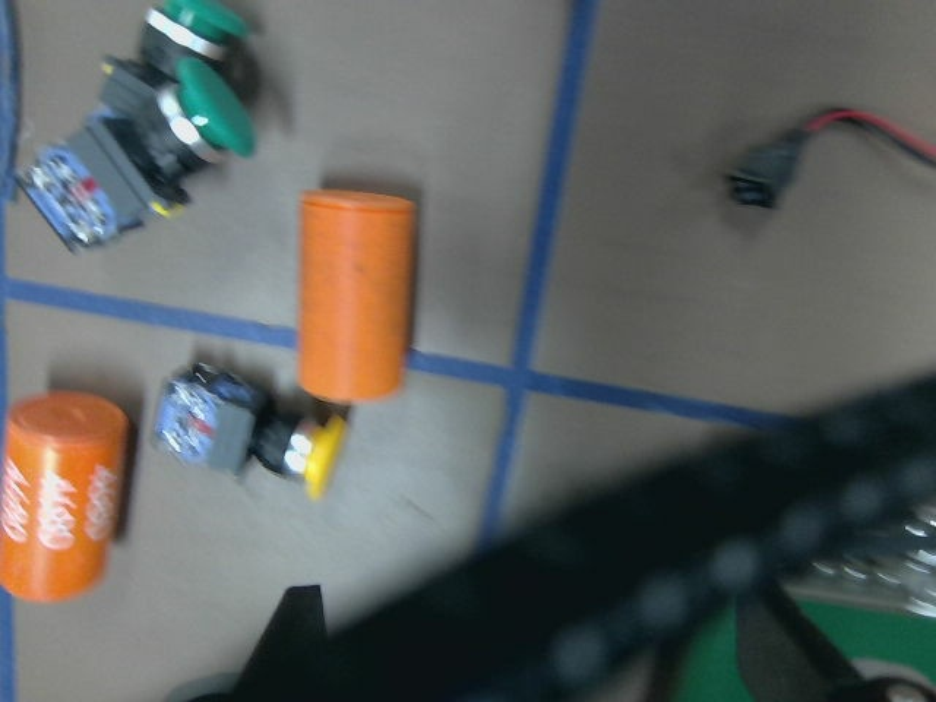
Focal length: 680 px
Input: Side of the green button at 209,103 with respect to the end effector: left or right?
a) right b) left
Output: b
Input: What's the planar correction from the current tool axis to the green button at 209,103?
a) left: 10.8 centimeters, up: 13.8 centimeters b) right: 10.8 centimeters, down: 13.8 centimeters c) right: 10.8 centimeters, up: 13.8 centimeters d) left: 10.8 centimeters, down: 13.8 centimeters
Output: a
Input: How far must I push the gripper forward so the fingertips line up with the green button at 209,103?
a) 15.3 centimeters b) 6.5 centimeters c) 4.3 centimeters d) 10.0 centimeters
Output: d
